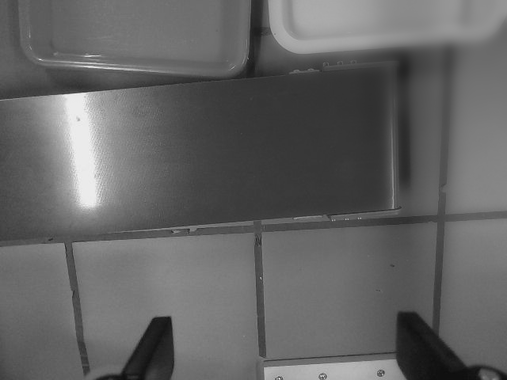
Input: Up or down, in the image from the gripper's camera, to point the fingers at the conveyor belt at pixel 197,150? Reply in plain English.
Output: Per the wrist feed, pointing the jaws at the conveyor belt at pixel 197,150 needs a move up.
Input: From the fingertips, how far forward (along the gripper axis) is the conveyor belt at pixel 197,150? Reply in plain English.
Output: The forward offset of the conveyor belt at pixel 197,150 from the gripper's fingertips along the gripper's axis is 23.3 centimetres.
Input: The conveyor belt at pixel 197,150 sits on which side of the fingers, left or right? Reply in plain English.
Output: Compared with the jaws, the conveyor belt at pixel 197,150 is off to the left.
